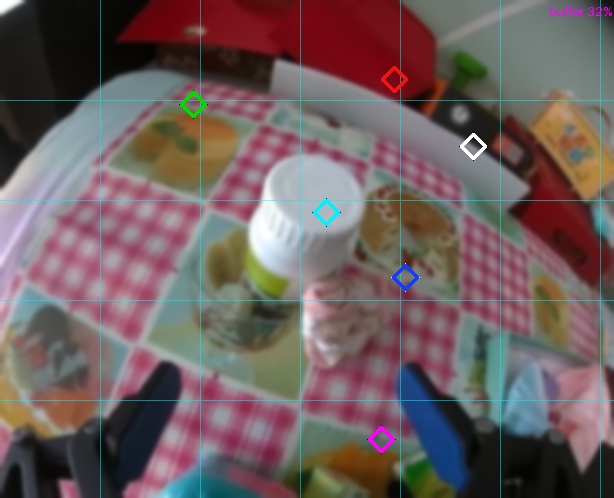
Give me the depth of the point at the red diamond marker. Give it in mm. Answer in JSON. {"answer_mm": 317}
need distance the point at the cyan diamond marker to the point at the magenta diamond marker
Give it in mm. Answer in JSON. {"answer_mm": 167}
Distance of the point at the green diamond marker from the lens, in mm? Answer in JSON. {"answer_mm": 295}
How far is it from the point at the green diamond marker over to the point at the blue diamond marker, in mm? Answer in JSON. {"answer_mm": 296}
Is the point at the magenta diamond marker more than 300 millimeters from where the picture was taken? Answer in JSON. {"answer": false}
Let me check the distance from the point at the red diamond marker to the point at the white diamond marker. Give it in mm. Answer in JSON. {"answer_mm": 140}
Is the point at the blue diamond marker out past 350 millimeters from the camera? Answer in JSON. {"answer": false}
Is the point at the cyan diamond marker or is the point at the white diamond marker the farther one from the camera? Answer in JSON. {"answer": "point at the white diamond marker"}
